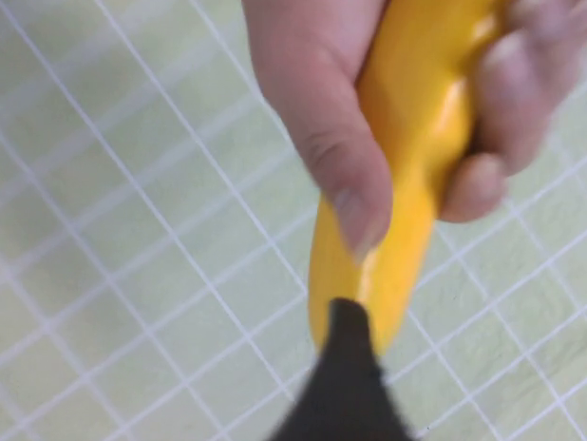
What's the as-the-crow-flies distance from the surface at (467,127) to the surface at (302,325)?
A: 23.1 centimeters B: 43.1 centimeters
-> A
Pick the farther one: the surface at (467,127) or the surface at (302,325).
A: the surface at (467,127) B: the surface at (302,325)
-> B
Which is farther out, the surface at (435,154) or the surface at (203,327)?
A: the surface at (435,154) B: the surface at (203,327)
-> B
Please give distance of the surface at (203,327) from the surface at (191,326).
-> 0.8 centimeters
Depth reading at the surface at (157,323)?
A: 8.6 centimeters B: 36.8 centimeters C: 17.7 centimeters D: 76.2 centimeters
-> B
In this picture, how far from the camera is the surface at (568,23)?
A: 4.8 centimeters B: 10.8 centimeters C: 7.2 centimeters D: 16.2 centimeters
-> D
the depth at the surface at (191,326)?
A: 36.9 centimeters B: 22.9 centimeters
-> A
